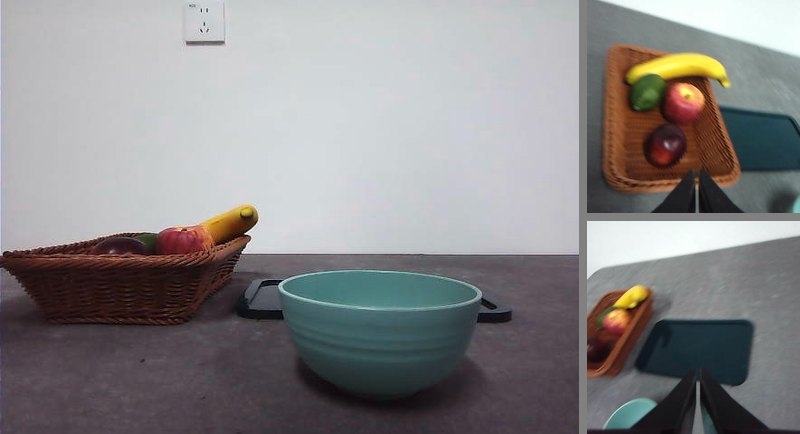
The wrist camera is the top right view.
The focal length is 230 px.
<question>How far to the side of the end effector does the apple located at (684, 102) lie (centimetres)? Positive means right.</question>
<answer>-2.3</answer>
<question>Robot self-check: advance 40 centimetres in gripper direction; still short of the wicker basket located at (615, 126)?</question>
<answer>no</answer>
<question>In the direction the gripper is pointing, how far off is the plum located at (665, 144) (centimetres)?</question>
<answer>18.8</answer>
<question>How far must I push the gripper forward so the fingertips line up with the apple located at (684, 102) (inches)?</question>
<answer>10.4</answer>
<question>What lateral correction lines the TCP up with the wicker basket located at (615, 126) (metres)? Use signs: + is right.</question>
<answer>-0.115</answer>
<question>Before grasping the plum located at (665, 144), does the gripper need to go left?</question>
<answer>yes</answer>
